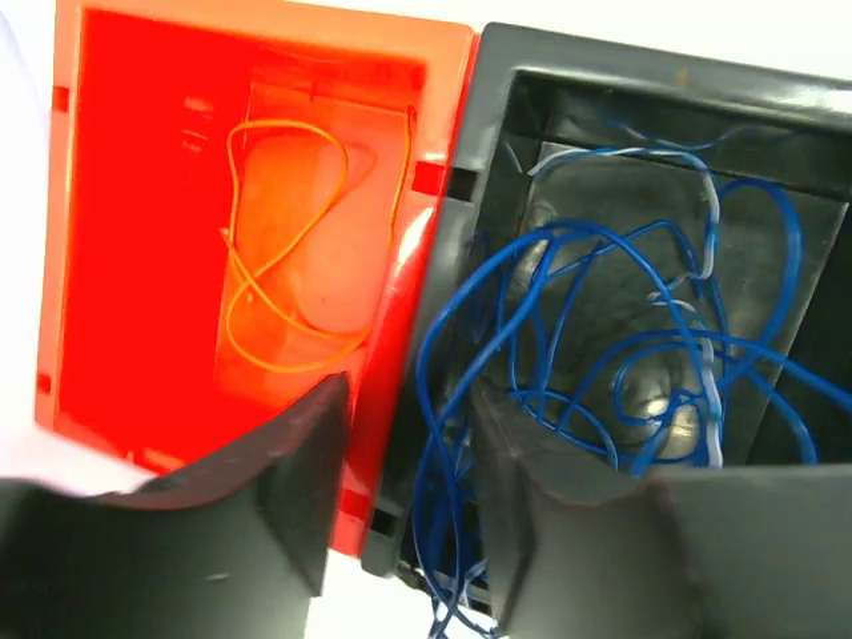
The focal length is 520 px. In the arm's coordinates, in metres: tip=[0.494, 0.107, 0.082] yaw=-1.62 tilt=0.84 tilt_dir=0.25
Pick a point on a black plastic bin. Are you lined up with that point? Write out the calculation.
Black plastic bin: pixel (743, 116)
Going straight down, the gripper lands at: (409, 383)
Gap right in the image ≈ 0.079 m
Gap up in the image ≈ 0.063 m
Image right, in the arm's axes = (cos(yaw), sin(yaw)) = (cos(-1.62), sin(-1.62)) = (-0.049, -0.999)
Image up, in the arm's axes = (-sin(yaw), cos(yaw)) = (0.999, -0.049)
Move = gap right × image right + gap up × image up = 0.079 × (-0.049, -0.999) + 0.063 × (0.999, -0.049) = (0.059, -0.082) m
New position = tip + move = (0.494, 0.107) + (0.059, -0.082) = (0.553, 0.025) m
Distance to move = √(0.059² + (-0.082)²) = 0.101 m
Lined up (within 0.02 m)? 0.101 ≥ 0.02, so no
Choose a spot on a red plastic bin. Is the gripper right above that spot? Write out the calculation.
Red plastic bin: pixel (147, 380)
Going straight down, the gripper lands at: (409, 383)
Gap right in the image ≈ -0.110 m
Gap up in the image ≈ -0.008 m
Image right, in the arm's axes = (cos(yaw), sin(yaw)) = (cos(-1.62), sin(-1.62)) = (-0.049, -0.999)
Image up, in the arm's axes = (-sin(yaw), cos(yaw)) = (0.999, -0.049)
Move = gap right × image right + gap up × image up = -0.110 × (-0.049, -0.999) + (-0.008) × (0.999, -0.049) = (-0.003, 0.110) m
New position = tip + move = (0.494, 0.107) + (-0.003, 0.110) = (0.491, 0.217) m
Distance to move = √((-0.003)² + 0.110²) = 0.110 m
Lined up (within 0.02 m)? 0.110 ≥ 0.02, so no
